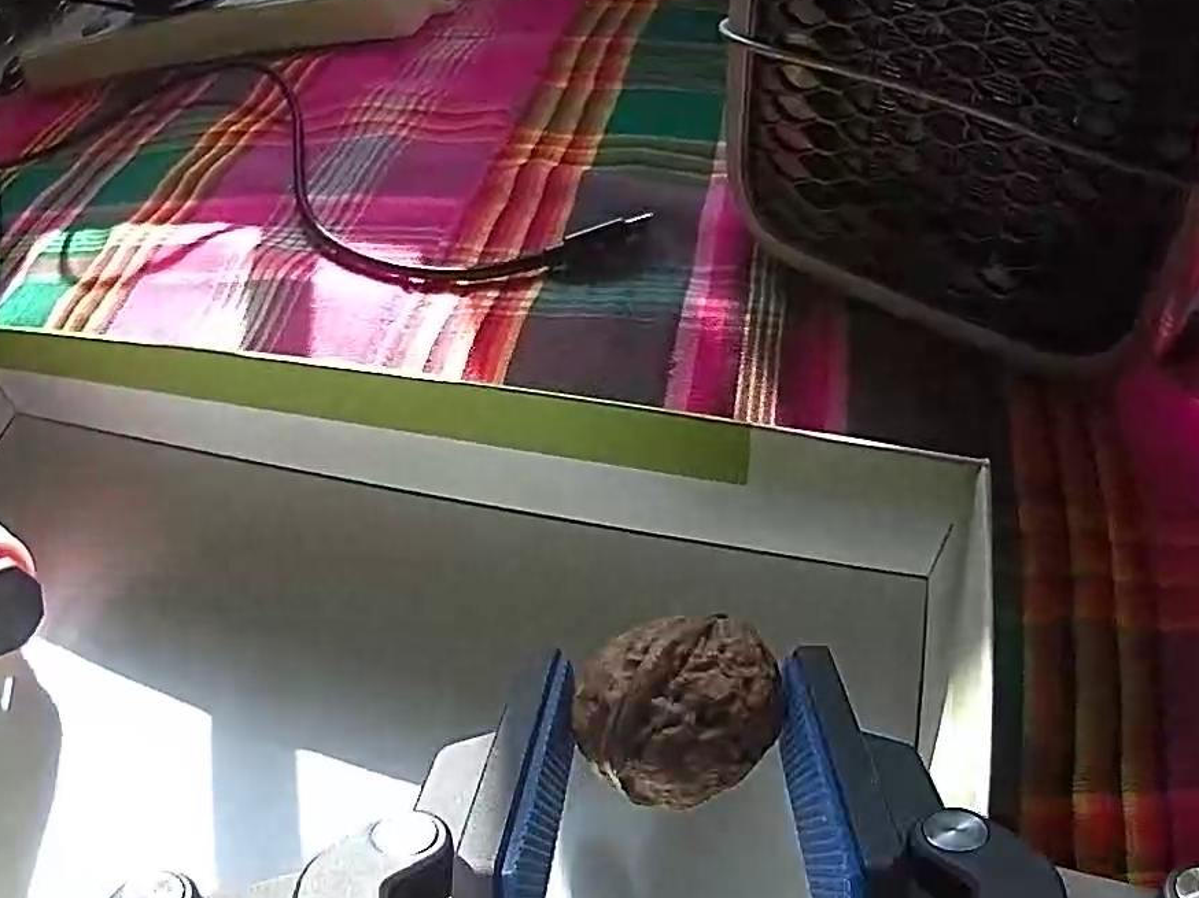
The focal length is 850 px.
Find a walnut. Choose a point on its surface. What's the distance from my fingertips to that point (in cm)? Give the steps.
Where the fingertips would meet: at (672, 693), depth ≈ 12.9 cm
Walnut: at (677, 706), depth ≈ 10.8 cm
Ahead = object depth - fingertip depth = 10.8 - 12.9 = -2.1 cm
Right of the fingertips ≈ 0.0 cm
Down from the fingertips ≈ -0.4 cm
Total distance = √(ahead² + right² + down²) = √((-2.1)² + 0.0² + (-0.4)²) = 2.1 cm
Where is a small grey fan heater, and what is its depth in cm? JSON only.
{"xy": [1013, 26], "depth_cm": 12.8}
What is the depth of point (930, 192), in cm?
16.1
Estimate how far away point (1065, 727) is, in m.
0.135
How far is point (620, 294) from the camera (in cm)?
20.3
